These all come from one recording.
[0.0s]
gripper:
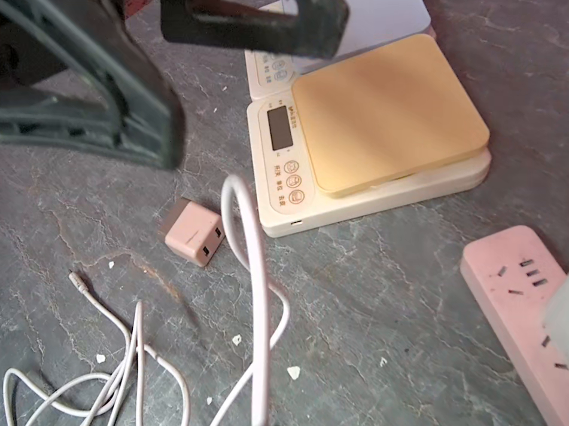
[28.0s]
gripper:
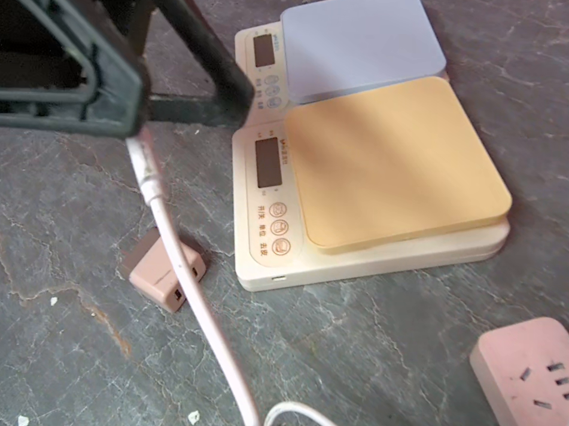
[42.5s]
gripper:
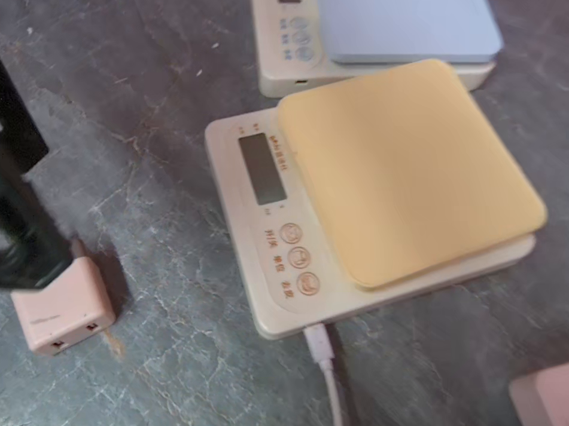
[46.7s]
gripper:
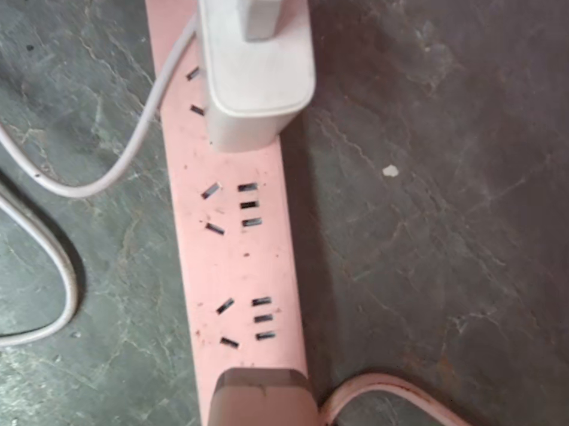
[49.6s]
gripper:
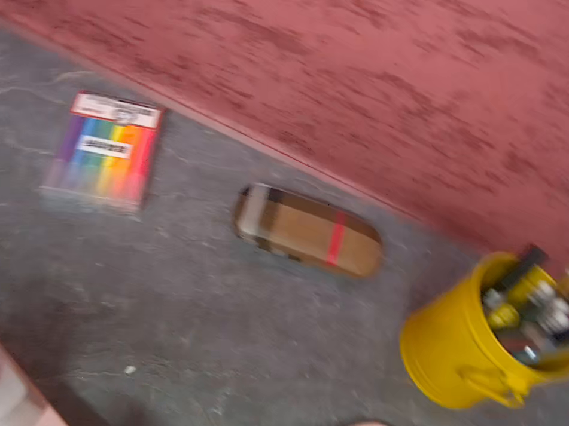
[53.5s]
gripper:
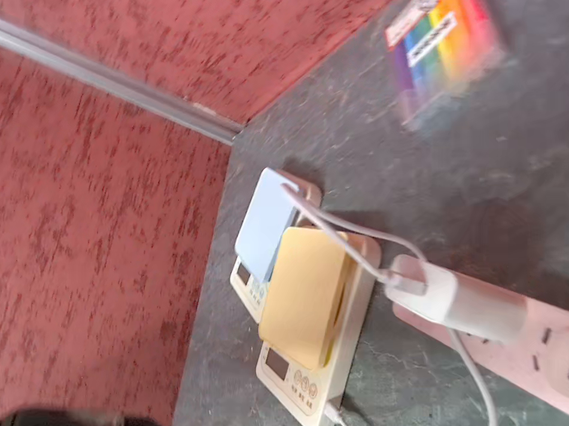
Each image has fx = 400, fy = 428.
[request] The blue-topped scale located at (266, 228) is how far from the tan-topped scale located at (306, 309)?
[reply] Taking depth into account, the tan-topped scale located at (306, 309) and the blue-topped scale located at (266, 228) are 15.3 centimeters apart.
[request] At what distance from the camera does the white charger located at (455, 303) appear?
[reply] Relative to the camera, the white charger located at (455, 303) sits at a depth of 20.4 centimeters.
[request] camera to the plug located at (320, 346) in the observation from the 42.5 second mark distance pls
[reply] From the lens, the plug located at (320, 346) in the observation from the 42.5 second mark is about 20.8 centimeters away.
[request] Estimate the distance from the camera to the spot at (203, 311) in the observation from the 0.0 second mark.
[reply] The distance between the lens and the spot at (203, 311) in the observation from the 0.0 second mark is 31.3 centimeters.
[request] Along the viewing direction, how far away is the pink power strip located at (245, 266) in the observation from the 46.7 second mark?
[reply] The photo places the pink power strip located at (245, 266) in the observation from the 46.7 second mark at a depth of 15.5 centimeters.
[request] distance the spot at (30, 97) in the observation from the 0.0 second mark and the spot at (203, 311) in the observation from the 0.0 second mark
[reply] The real-world distance between the spot at (30, 97) in the observation from the 0.0 second mark and the spot at (203, 311) in the observation from the 0.0 second mark is approximately 23.8 centimeters.
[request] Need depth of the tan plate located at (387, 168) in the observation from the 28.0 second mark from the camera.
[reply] From the lens, the tan plate located at (387, 168) in the observation from the 28.0 second mark is about 27.9 centimeters away.
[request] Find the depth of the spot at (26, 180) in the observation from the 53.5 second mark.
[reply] The camera's distance to the spot at (26, 180) in the observation from the 53.5 second mark comes out to 67.9 centimeters.
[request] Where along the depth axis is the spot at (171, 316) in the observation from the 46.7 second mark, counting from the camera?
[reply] The estimated depth of the spot at (171, 316) in the observation from the 46.7 second mark from the camera is 17.7 centimeters.
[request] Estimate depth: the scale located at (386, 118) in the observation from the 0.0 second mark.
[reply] Measured from the camera, the scale located at (386, 118) in the observation from the 0.0 second mark is 32.4 centimeters away.
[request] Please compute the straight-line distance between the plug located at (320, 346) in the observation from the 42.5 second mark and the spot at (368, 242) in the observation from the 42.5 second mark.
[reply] In the real scene, the plug located at (320, 346) in the observation from the 42.5 second mark and the spot at (368, 242) in the observation from the 42.5 second mark are separated by 5.8 centimeters, point to point.
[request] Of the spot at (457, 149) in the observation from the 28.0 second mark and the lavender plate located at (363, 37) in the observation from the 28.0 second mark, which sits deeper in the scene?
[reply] For the spot at (457, 149) in the observation from the 28.0 second mark versus the lavender plate located at (363, 37) in the observation from the 28.0 second mark, the deeper object is the lavender plate located at (363, 37) in the observation from the 28.0 second mark.
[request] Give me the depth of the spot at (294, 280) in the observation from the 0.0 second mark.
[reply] The spot at (294, 280) in the observation from the 0.0 second mark lies at roughly 31.0 centimeters from the camera.
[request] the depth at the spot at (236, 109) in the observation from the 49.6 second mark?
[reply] The z-distance from the camera to the spot at (236, 109) in the observation from the 49.6 second mark is 51.0 centimeters.
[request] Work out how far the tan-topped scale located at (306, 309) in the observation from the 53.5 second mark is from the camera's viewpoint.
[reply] The distance from the camera to the tan-topped scale located at (306, 309) in the observation from the 53.5 second mark is 39.6 centimeters.
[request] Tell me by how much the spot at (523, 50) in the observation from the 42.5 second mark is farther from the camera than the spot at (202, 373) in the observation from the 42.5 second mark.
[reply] Relative to the spot at (202, 373) in the observation from the 42.5 second mark, the spot at (523, 50) in the observation from the 42.5 second mark is further back by 13.9 centimeters.
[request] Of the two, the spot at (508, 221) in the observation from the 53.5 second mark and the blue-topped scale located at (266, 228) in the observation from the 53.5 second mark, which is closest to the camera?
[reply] Of the spot at (508, 221) in the observation from the 53.5 second mark and the blue-topped scale located at (266, 228) in the observation from the 53.5 second mark, nearest the camera position is the spot at (508, 221) in the observation from the 53.5 second mark.
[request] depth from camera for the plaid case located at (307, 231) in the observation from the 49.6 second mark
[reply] Looking through the camera, the plaid case located at (307, 231) in the observation from the 49.6 second mark is about 41.2 centimeters away.
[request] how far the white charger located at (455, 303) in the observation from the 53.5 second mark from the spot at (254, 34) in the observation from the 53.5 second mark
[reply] The distance separating the white charger located at (455, 303) in the observation from the 53.5 second mark and the spot at (254, 34) in the observation from the 53.5 second mark is roughly 53.0 centimeters.
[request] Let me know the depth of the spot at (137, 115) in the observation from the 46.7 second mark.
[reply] The spot at (137, 115) in the observation from the 46.7 second mark sits 17.4 centimeters from the camera.
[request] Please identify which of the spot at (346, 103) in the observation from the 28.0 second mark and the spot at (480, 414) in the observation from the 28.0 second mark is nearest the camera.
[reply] The nearer to the camera, of the spot at (346, 103) in the observation from the 28.0 second mark and the spot at (480, 414) in the observation from the 28.0 second mark, is the spot at (480, 414) in the observation from the 28.0 second mark.
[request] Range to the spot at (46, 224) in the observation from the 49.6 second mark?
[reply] The range from the camera to the spot at (46, 224) in the observation from the 49.6 second mark is 37.2 centimeters.
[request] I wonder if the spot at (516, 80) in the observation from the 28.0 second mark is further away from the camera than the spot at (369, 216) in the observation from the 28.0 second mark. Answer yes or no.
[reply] Yes.
